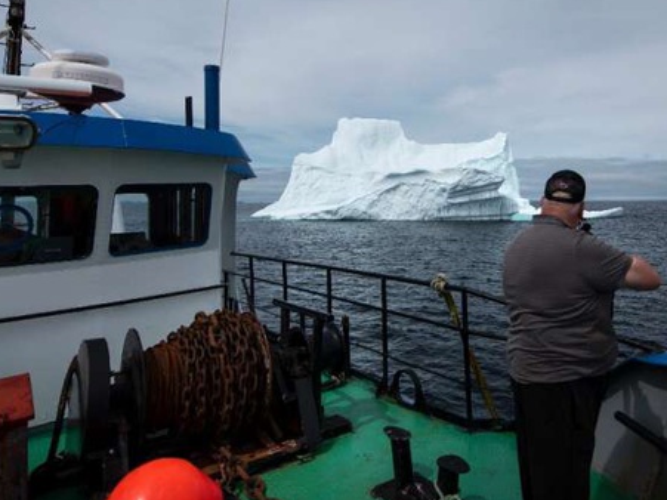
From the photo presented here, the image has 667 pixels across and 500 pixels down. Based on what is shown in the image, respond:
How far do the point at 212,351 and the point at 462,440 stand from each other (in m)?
2.10

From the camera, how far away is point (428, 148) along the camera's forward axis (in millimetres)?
75455

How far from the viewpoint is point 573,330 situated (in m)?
2.39

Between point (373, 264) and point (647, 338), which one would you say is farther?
point (373, 264)

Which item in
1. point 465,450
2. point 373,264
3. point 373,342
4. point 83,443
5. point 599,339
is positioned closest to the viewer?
point 599,339

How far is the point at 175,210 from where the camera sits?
16.3 feet

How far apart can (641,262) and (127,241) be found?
13.0 feet

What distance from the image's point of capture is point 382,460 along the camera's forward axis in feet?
12.6

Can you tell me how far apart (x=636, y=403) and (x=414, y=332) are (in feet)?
48.8

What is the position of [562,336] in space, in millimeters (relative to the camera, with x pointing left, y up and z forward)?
(-1005, -381, 2390)

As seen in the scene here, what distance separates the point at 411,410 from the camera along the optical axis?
471cm

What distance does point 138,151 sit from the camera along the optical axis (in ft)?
14.5

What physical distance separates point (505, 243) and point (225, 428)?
169ft

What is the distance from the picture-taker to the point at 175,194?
491cm

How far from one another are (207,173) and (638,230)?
260ft

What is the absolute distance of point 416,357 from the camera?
15.1 m

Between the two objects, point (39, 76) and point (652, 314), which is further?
point (652, 314)

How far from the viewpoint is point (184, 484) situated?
6.77ft

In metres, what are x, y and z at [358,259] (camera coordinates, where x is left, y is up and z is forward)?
(-1.86, -0.74, 40.29)

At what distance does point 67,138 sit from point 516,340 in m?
3.36

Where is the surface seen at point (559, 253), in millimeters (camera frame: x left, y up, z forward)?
(-971, -16, 2338)

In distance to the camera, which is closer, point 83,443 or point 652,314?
point 83,443

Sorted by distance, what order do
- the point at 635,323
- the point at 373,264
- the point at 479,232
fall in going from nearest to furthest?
the point at 635,323 → the point at 373,264 → the point at 479,232
